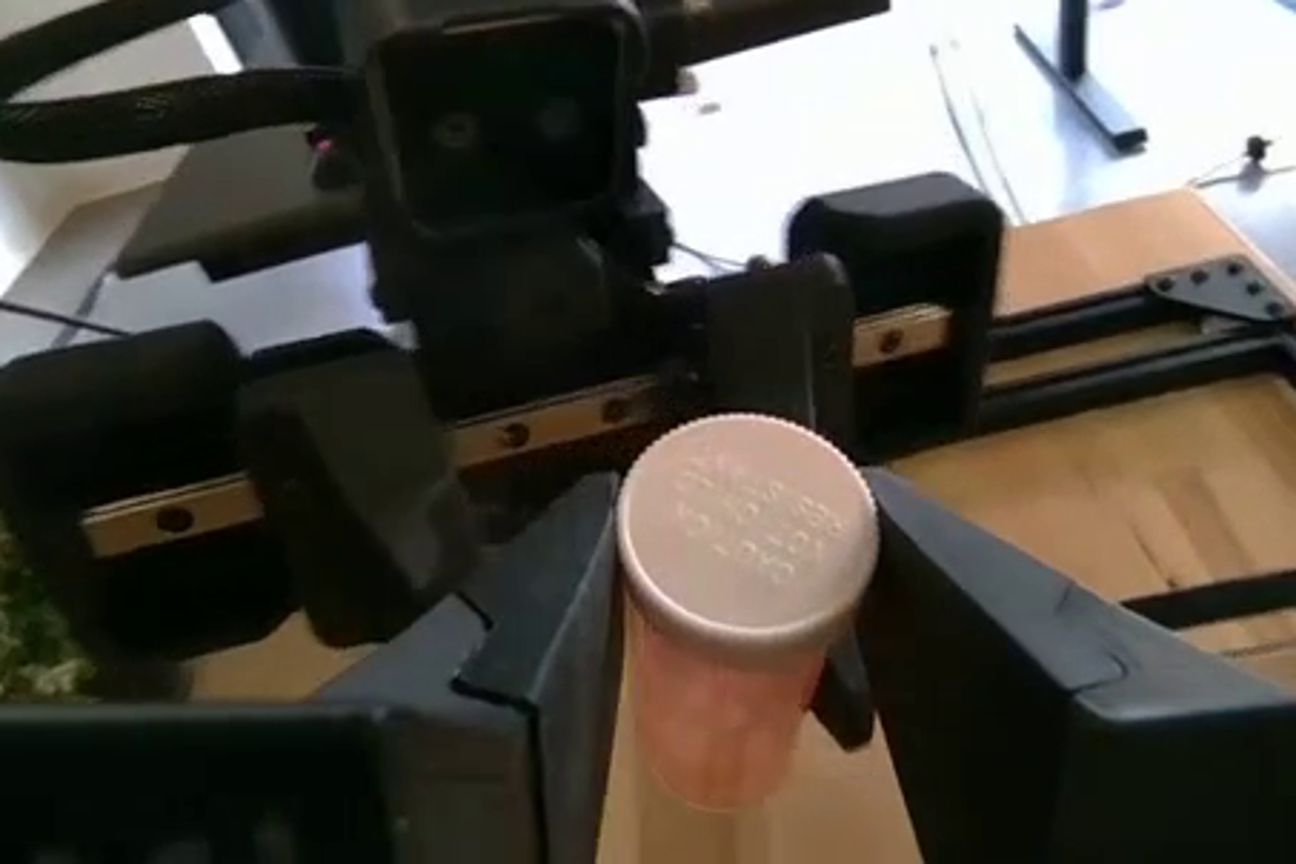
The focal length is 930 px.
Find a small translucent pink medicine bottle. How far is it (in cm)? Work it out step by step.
Location: (745, 507)
Opposite edges: (630, 612), (851, 612)
Size in the image = 851 - 630 = 221 px
True size ≈ 2.1 cm
Depth = focal length × true size / size in the image = 930 × 2.1 / 221 = 8.8 cm
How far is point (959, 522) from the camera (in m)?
0.090
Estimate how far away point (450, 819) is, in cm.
4.3
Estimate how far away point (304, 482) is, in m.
0.145
